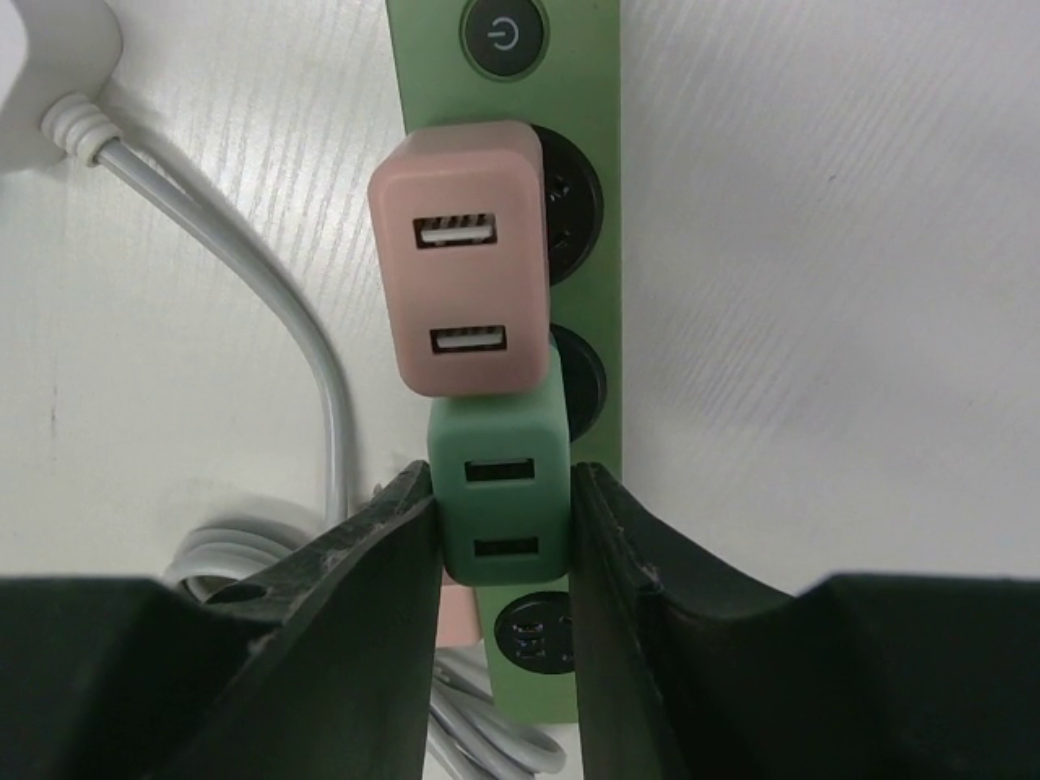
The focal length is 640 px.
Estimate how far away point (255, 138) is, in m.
0.160
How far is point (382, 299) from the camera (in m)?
0.181
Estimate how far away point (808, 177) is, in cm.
16.1
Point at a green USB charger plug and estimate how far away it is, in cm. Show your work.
Position in the image: (499, 447)
Endpoints: (433, 479), (567, 462)
Apparent size = √((567 − 433)² + (479 − 462)²) = 135 px
Physical size ≈ 2.5 cm
Distance from the camera = focal length × physical size ÷ apparent size = 640 × 2.5 ÷ 135 = 11.9 cm
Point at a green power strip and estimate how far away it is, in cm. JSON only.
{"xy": [478, 60], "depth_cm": 12.6}
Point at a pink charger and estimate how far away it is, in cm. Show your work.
Position in the image: (457, 202)
Endpoints: (380, 264), (546, 255)
Apparent size = √((546 − 380)² + (264 − 255)²) = 166 px
Physical size ≈ 2.6 cm
Distance from the camera = focal length × physical size ÷ apparent size = 640 × 2.6 ÷ 166 = 10.0 cm
